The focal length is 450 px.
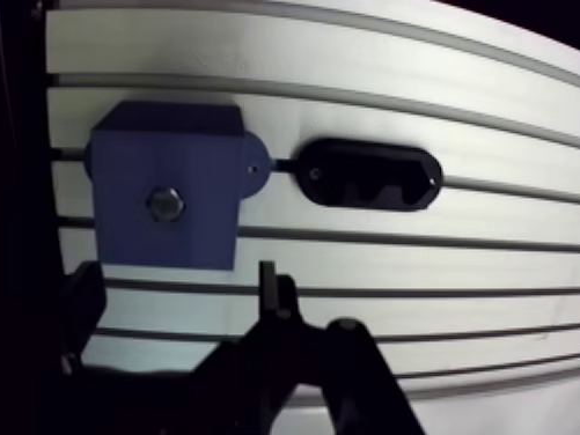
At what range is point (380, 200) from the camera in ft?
0.886

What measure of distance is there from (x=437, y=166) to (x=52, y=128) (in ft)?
0.847

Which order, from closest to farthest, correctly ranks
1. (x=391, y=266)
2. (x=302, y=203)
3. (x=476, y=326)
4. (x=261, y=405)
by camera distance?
1. (x=261, y=405)
2. (x=302, y=203)
3. (x=391, y=266)
4. (x=476, y=326)

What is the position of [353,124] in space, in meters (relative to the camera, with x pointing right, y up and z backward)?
(0.042, 0.060, -0.283)

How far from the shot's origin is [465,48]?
0.274 meters

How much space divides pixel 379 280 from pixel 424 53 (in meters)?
0.174

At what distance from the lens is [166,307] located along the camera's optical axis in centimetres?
32.7

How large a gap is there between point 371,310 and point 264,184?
14.8 centimetres

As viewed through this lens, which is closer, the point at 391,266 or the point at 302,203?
the point at 302,203

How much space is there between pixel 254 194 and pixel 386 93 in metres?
0.109

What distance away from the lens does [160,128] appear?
202 millimetres

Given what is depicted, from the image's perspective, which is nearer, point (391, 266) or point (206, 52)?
point (206, 52)

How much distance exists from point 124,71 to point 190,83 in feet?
0.138

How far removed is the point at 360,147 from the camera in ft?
0.925

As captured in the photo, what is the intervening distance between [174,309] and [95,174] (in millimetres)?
157

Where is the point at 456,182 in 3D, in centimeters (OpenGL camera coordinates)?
(12.6, 2.7, -31.9)

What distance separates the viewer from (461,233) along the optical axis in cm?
33.4

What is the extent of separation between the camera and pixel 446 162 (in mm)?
304

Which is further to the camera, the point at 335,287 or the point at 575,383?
the point at 575,383

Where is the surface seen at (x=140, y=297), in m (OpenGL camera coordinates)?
(-0.113, -0.061, -0.320)

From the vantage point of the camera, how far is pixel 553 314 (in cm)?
40.2

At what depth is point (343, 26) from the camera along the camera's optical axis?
0.253 meters

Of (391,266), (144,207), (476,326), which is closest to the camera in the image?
(144,207)
